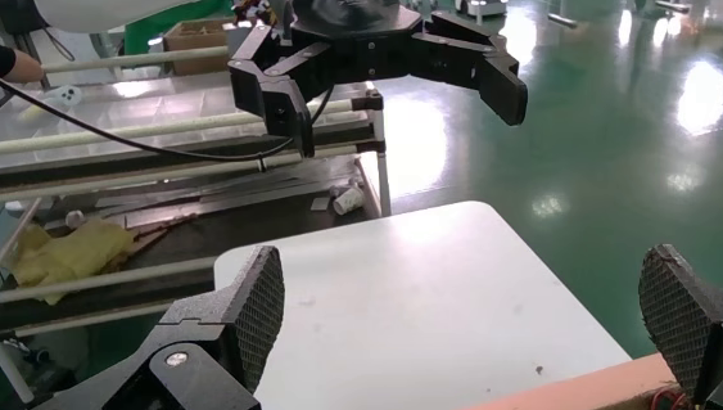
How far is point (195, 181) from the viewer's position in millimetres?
2205

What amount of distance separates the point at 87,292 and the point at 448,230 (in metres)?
1.06

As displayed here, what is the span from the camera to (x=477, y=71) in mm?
318

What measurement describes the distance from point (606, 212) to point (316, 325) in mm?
1967

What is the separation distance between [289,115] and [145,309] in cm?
147.2

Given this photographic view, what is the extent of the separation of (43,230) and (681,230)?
2.40 metres

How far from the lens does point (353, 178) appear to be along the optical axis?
6.923ft

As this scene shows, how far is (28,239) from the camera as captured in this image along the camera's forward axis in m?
1.77

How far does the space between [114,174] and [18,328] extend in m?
0.53

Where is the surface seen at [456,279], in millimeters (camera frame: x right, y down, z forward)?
(173, 135, 1000)

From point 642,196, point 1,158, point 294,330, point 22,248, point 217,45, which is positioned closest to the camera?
point 294,330

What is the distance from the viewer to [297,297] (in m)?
1.00

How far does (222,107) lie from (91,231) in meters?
0.55

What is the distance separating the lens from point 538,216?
8.262 feet

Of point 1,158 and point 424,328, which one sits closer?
point 424,328

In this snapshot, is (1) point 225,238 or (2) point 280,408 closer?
(2) point 280,408

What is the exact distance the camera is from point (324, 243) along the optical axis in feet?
3.78

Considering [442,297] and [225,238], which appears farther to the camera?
[225,238]

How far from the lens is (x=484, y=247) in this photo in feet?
3.54

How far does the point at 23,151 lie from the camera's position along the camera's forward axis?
1.36 metres

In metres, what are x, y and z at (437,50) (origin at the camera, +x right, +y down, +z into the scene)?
(0.045, -0.089, 0.326)

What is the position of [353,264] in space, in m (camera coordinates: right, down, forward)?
(-0.012, 0.114, 1.078)

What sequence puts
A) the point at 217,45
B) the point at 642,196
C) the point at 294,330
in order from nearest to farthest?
the point at 294,330 < the point at 217,45 < the point at 642,196
